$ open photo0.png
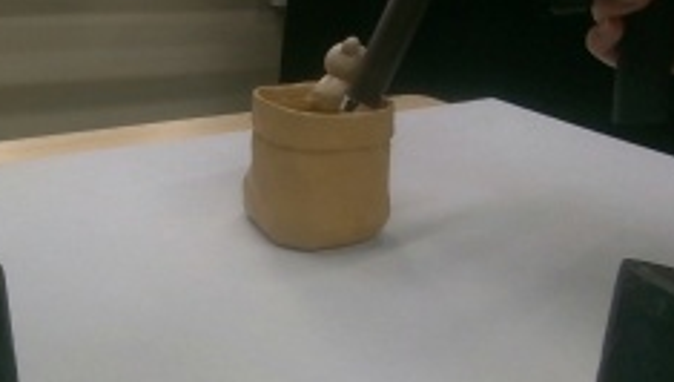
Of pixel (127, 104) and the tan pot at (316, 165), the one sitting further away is pixel (127, 104).
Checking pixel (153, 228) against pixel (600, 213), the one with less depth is pixel (153, 228).
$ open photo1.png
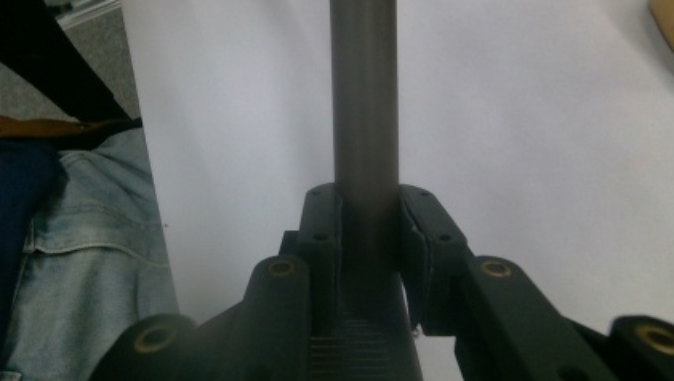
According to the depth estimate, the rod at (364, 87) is 3.1 inches from the camera.
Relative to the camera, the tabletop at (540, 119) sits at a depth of 7.6 inches.
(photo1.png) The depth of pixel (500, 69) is 8.0 inches.
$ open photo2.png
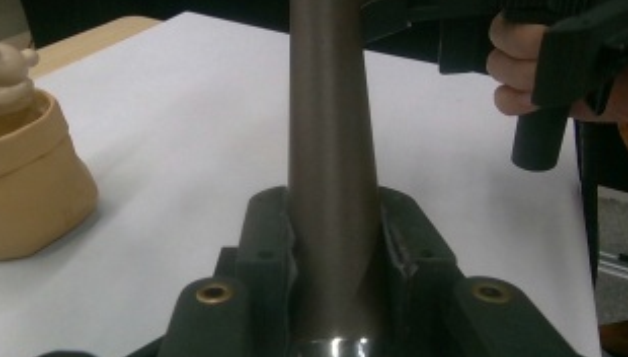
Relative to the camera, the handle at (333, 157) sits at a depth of 3.3 inches.
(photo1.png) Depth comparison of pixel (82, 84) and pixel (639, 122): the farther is pixel (82, 84).
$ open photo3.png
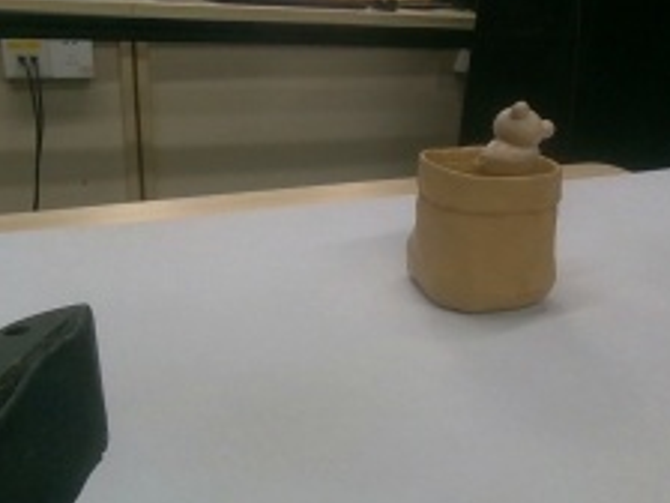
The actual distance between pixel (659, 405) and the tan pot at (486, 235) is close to 4.5 inches.
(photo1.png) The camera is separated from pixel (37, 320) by 9.1 inches.
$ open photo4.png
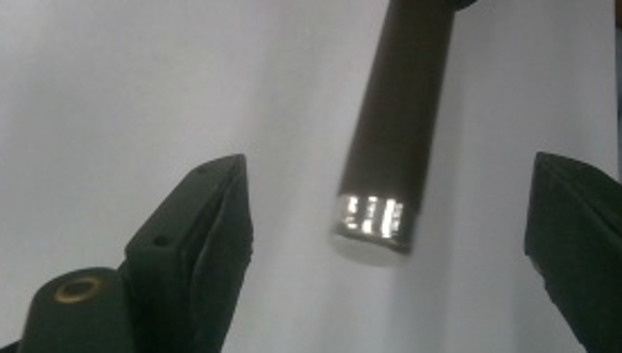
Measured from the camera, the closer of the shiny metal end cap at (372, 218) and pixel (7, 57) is the shiny metal end cap at (372, 218).
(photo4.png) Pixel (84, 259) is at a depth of 7.1 inches.
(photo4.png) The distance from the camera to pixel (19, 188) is 7.5 inches.
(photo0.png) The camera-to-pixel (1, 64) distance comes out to 53.3 inches.
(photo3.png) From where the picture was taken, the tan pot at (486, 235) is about 13.1 inches away.
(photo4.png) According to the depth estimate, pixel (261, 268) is 7.0 inches from the camera.
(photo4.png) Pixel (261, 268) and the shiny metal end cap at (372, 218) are 3.5 inches apart.
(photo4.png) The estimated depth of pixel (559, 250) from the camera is 3.3 inches.
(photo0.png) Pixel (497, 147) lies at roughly 22.2 inches from the camera.
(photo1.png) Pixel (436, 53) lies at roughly 8.3 inches from the camera.
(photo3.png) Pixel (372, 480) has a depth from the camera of 9.1 inches.
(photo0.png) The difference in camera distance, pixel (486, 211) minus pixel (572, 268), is 2.3 inches.
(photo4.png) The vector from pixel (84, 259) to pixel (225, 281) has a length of 4.6 inches.
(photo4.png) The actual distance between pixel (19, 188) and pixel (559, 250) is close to 7.3 inches.
